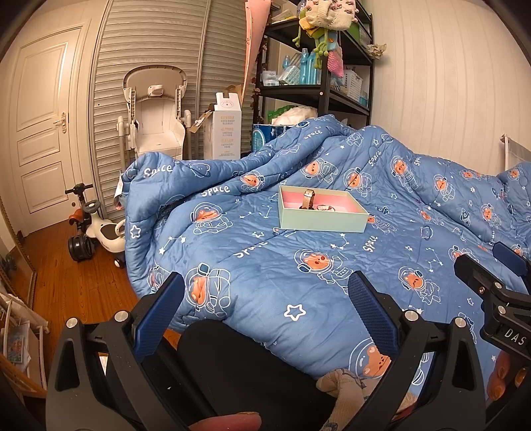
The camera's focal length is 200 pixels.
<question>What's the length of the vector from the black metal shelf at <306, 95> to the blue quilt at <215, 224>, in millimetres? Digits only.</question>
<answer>877</answer>
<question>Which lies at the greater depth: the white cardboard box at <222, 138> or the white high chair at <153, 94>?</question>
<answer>white high chair</answer>
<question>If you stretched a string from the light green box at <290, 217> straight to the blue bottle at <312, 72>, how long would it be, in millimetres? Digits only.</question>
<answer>871</answer>
